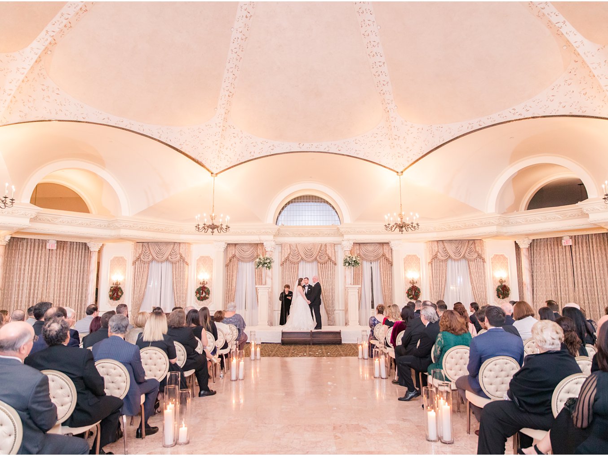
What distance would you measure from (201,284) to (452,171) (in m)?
9.51

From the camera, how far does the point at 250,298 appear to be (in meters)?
15.4

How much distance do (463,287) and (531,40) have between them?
882 centimetres

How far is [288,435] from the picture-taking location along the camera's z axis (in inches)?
189

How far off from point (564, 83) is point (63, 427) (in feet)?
33.9

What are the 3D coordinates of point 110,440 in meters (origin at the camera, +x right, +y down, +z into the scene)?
(-2.07, 2.27, 4.35)

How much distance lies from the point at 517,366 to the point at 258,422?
3.20 metres

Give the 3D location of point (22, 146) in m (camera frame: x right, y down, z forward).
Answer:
(-7.18, -2.09, 10.41)

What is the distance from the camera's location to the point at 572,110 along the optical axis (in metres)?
8.94

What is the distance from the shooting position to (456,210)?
44.7 ft

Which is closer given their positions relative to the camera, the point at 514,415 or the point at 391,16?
the point at 514,415

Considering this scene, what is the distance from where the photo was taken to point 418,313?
7.77m

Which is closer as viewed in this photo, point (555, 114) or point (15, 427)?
point (15, 427)

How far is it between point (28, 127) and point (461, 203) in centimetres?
1230

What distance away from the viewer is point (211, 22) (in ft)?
28.2

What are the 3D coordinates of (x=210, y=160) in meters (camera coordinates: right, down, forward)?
(-2.72, -1.97, 11.90)

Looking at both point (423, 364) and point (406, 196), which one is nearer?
point (423, 364)

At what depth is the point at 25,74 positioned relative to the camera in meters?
8.28

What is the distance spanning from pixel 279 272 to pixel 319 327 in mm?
2894

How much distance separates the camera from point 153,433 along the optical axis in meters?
4.88

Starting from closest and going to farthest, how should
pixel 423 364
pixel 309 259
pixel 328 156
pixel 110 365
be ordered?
pixel 110 365
pixel 423 364
pixel 328 156
pixel 309 259

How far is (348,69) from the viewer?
32.2 ft

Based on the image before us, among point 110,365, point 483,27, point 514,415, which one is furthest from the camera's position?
point 483,27
